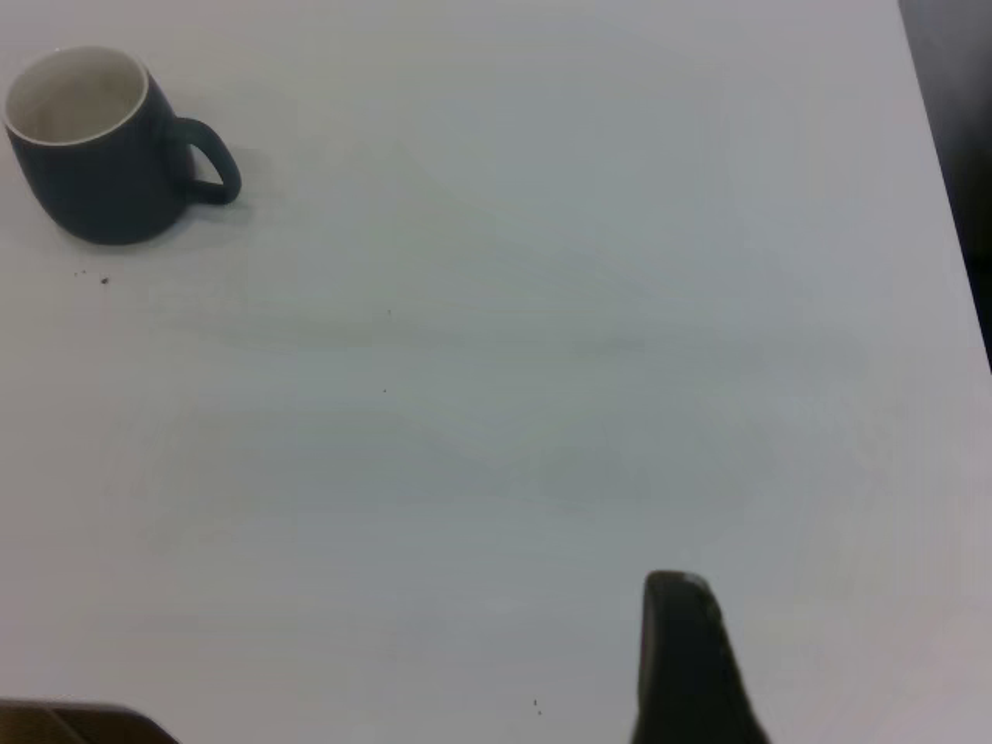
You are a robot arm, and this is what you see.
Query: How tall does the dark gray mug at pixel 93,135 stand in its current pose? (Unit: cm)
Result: 9.1 centimeters
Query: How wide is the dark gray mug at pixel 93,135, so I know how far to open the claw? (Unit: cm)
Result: 9.5 centimeters
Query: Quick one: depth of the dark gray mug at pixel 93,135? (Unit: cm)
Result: 56.7 centimeters
